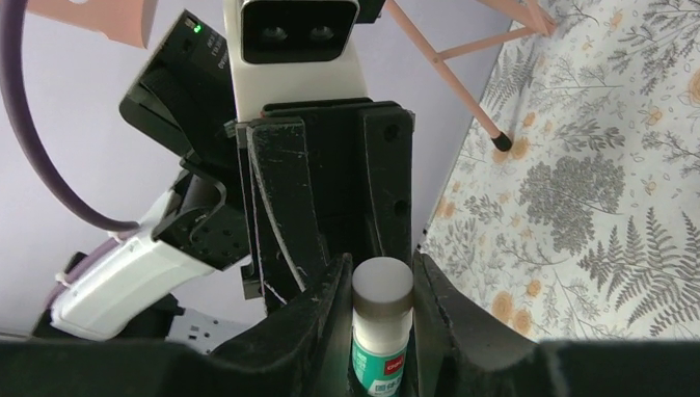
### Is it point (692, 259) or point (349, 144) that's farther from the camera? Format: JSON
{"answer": "point (692, 259)"}

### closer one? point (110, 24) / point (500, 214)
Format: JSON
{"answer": "point (110, 24)"}

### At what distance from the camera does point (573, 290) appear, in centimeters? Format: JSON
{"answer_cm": 41.3}

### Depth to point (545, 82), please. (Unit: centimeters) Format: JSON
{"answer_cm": 54.8}

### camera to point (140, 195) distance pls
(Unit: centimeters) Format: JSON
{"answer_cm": 74.4}

